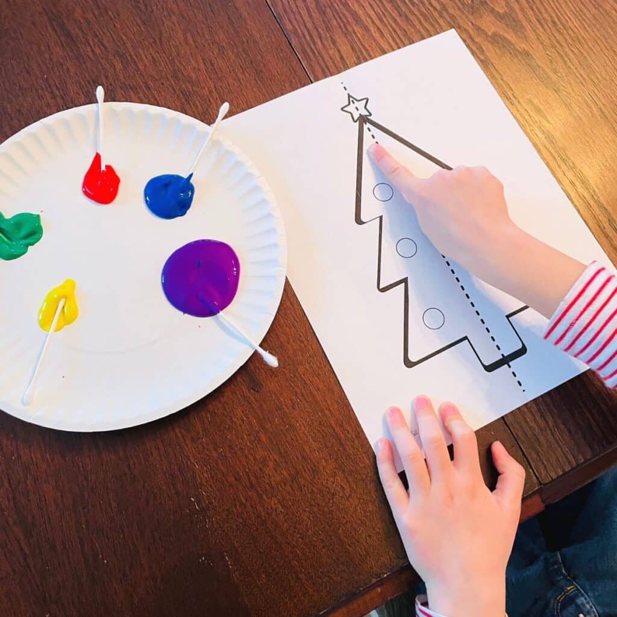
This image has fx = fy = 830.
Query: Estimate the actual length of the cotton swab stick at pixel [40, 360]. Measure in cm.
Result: 7.4
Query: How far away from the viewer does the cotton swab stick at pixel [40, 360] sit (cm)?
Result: 54.2
